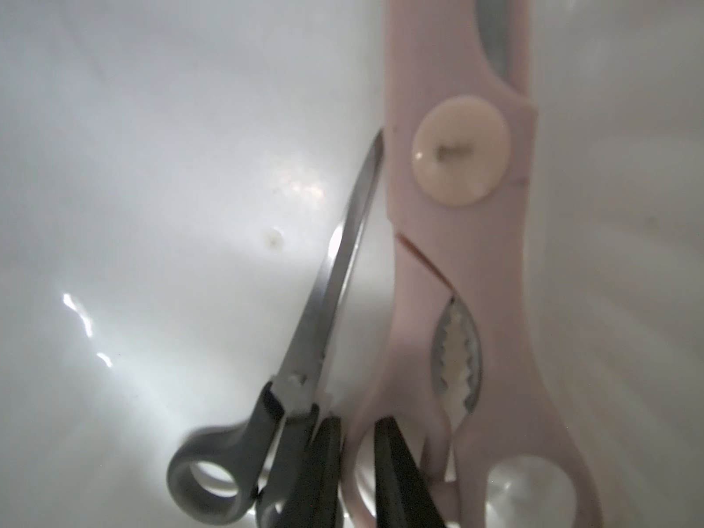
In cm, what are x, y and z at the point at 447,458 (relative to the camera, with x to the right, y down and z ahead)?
(2.9, 5.6, 9.0)

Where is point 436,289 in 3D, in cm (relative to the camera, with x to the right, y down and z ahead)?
(2.4, 0.7, 8.3)

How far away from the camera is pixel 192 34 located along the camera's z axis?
0.074 meters

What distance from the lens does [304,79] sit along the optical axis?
0.073 m

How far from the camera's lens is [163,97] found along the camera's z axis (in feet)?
0.256

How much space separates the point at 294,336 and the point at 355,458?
4.0 cm

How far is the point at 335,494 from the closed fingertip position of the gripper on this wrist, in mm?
24

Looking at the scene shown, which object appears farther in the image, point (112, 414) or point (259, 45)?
point (112, 414)

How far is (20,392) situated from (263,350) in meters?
0.076

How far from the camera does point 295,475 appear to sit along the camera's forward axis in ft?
0.347

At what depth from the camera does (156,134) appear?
0.264 ft

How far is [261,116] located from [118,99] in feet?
0.129

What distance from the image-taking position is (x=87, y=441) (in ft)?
0.336

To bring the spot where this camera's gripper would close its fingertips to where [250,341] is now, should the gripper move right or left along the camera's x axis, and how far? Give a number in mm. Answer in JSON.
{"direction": "left", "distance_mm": 35}

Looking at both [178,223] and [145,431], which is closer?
[178,223]

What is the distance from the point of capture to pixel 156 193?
85 millimetres

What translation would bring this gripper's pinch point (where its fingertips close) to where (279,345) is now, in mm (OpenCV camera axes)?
(-26, -26, 2)

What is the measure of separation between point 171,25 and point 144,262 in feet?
0.197

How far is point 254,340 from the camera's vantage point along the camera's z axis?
0.314 feet

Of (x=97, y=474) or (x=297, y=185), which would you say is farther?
(x=97, y=474)

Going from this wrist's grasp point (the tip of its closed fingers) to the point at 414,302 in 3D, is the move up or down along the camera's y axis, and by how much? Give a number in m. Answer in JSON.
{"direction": "up", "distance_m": 0.040}

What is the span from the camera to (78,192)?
0.285 ft

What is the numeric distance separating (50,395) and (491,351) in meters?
0.138

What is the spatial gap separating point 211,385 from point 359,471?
0.184 ft

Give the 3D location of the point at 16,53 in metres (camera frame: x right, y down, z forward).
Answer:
(-0.091, -0.053, 0.082)
